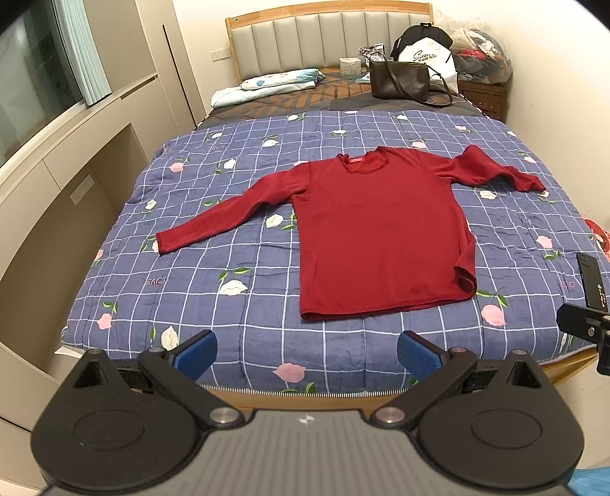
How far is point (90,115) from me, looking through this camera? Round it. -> 3 feet
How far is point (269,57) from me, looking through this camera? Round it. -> 5 feet
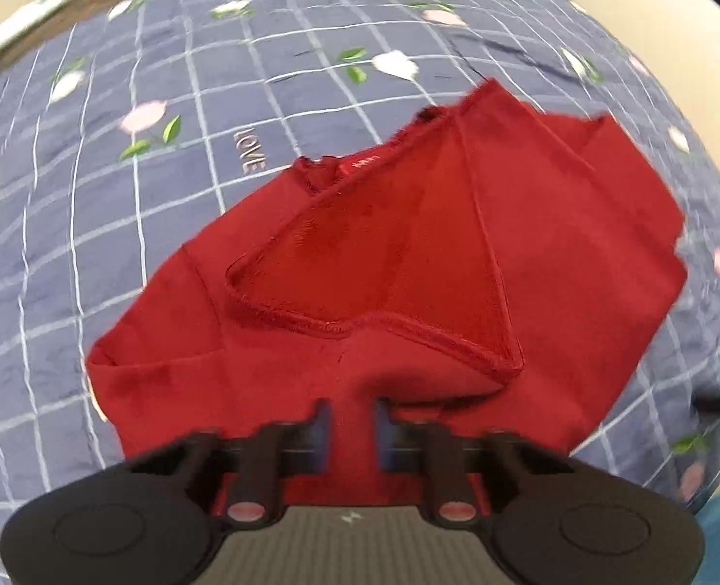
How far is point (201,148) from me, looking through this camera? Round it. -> 1 foot
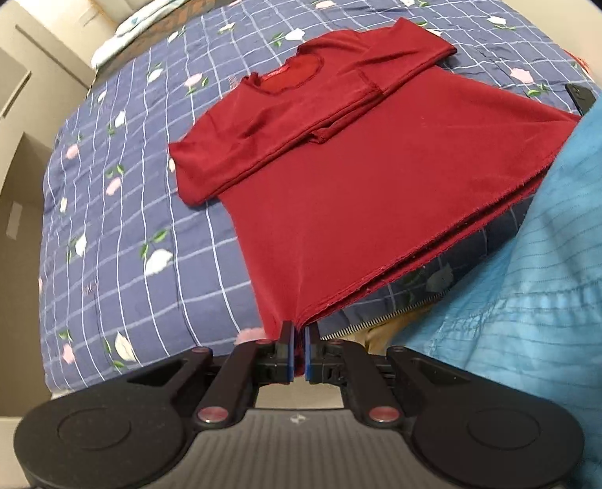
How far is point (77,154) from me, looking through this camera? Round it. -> 2 feet
